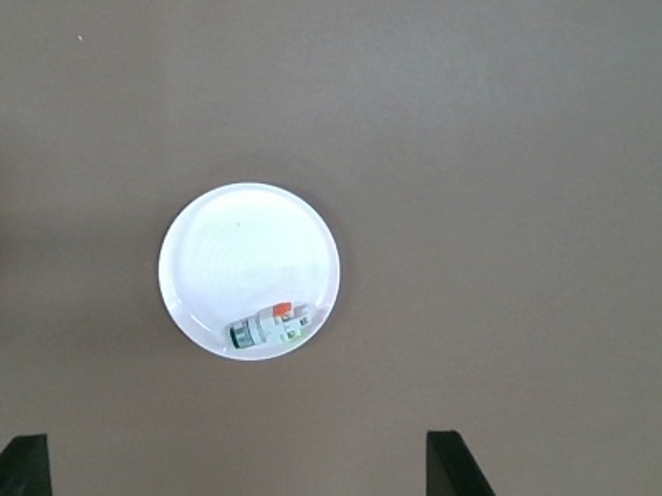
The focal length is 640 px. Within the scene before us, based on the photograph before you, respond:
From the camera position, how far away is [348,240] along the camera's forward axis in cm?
67.0

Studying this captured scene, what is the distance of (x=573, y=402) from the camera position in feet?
2.35

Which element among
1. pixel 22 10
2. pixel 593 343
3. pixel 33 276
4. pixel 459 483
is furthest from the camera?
pixel 593 343

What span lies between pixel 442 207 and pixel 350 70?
6.67 inches

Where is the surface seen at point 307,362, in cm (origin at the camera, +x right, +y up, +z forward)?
(-2.7, -12.2, 69.1)

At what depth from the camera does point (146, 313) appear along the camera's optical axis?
2.198 ft

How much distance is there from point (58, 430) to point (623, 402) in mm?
611

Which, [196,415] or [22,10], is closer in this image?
[22,10]

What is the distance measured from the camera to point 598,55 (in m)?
0.65

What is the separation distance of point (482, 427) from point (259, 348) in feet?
0.85

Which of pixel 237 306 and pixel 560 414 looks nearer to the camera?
pixel 237 306

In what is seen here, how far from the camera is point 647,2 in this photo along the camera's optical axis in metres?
0.65

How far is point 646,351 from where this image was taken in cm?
71.2

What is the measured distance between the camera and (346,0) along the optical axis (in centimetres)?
62.6

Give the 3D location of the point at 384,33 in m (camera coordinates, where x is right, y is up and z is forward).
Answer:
(0.053, 0.214, 0.635)

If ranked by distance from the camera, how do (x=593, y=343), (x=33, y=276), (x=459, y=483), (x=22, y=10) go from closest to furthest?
(x=459, y=483), (x=22, y=10), (x=33, y=276), (x=593, y=343)

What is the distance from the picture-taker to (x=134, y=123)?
0.63m

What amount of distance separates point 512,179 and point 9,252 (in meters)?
0.53

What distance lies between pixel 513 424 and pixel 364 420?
0.528ft

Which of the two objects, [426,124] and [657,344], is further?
[657,344]

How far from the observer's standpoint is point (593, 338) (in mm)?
706

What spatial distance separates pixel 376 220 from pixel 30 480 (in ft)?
1.80

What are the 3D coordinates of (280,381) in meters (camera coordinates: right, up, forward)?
(-0.055, -0.142, 0.692)
